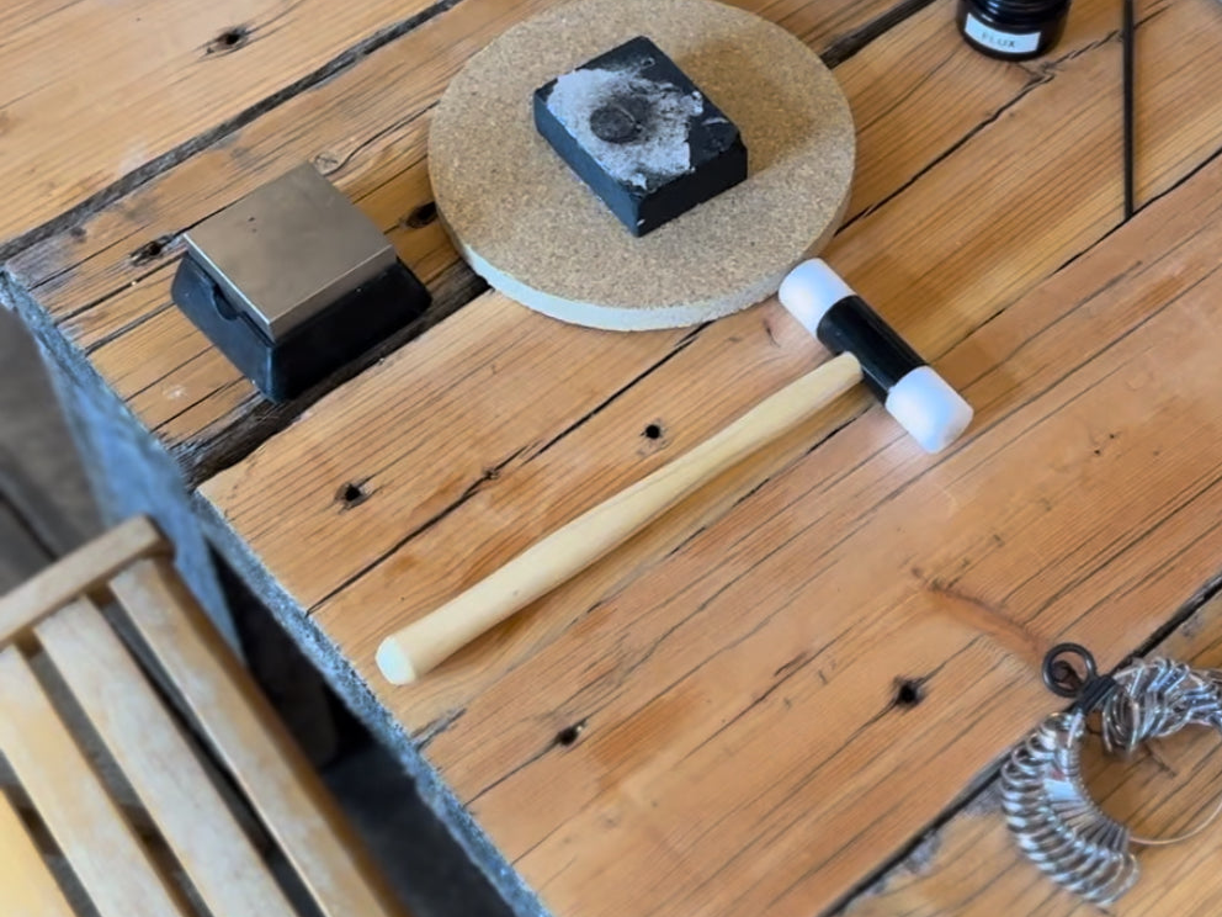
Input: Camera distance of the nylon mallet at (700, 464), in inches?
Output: about 40 inches
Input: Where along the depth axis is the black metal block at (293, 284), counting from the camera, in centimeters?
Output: about 103 centimeters
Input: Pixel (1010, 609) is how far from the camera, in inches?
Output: about 39 inches
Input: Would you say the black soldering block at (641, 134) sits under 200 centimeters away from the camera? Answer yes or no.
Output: yes
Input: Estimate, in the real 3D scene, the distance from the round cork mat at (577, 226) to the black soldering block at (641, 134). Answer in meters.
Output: about 0.05 meters
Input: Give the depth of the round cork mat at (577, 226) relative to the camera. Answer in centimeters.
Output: about 107 centimeters
